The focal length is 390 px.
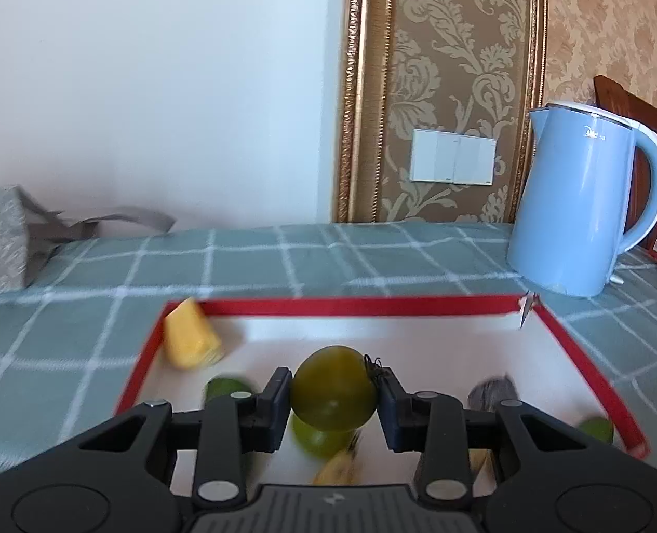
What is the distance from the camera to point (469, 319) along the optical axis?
1.055 ft

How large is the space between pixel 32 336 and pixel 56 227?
22.2cm

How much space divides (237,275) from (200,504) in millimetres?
363

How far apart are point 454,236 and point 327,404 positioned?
0.471 metres

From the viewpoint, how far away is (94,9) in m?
0.464

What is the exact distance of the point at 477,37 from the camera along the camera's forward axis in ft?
1.857

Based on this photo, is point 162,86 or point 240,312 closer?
point 240,312

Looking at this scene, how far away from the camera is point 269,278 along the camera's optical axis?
40.8 cm

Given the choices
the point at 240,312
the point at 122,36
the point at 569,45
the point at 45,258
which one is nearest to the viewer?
the point at 240,312

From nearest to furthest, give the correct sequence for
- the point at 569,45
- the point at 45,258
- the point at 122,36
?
1. the point at 45,258
2. the point at 122,36
3. the point at 569,45

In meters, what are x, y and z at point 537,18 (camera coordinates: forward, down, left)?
(0.560, -0.489, -0.400)

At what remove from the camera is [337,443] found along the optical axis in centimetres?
19.1

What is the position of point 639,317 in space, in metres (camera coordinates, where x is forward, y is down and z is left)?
(0.371, 0.059, -0.391)

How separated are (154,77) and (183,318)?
1.617 feet

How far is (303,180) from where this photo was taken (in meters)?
0.689

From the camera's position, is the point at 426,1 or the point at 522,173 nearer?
the point at 426,1

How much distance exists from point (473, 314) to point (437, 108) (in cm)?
42.5

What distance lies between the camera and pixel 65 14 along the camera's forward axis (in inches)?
17.68

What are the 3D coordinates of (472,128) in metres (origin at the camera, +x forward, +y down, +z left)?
(0.636, -0.251, -0.257)

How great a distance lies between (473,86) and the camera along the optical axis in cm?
60.4

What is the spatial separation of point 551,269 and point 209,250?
1.383ft

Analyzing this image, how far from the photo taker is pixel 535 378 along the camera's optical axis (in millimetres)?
268

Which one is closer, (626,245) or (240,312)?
(240,312)
